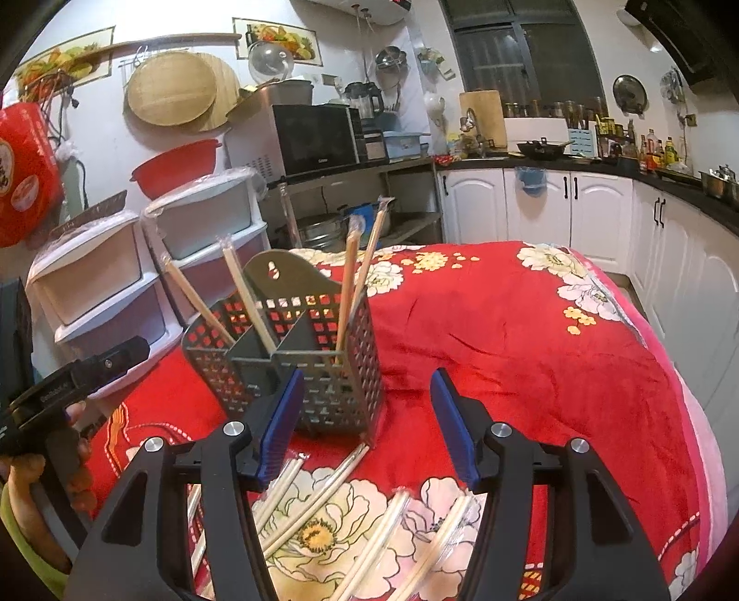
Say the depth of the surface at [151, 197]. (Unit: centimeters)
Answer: Depth: 59 cm.
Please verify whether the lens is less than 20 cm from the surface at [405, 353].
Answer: No.
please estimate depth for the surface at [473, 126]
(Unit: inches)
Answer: 60 in, roughly.
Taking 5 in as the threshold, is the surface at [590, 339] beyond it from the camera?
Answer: Yes.
